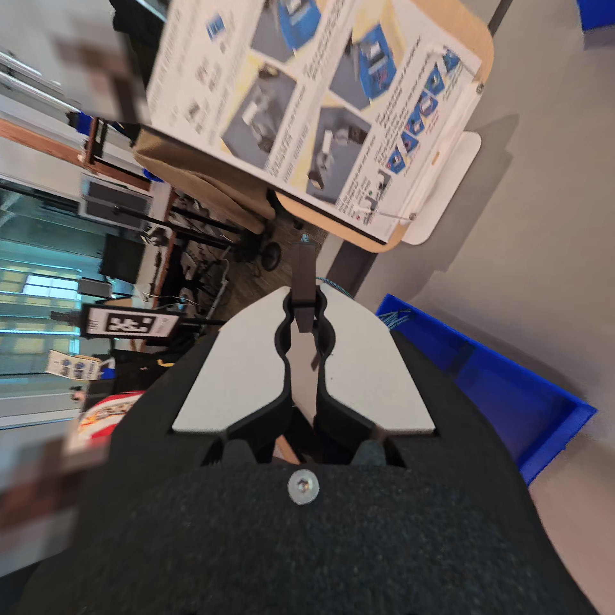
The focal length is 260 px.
the wooden board near <475, 40> observed depth: 366 mm
closer one (the blue bin near <499, 382>, the point at <41, 335>): The blue bin near <499, 382>
the point at <352, 611> vs the grey table near <549, 233> closest: The point at <352, 611>
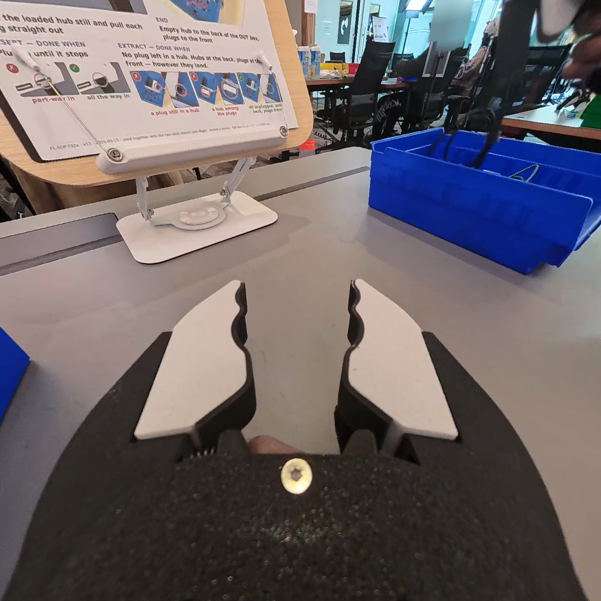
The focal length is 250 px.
the point at <561, 482> observed depth: 164 mm
closer one (the point at <208, 270>, the white stand near <195, 221>): The point at <208, 270>
the grey table near <292, 247> vs the point at <430, 362> closest: The point at <430, 362>
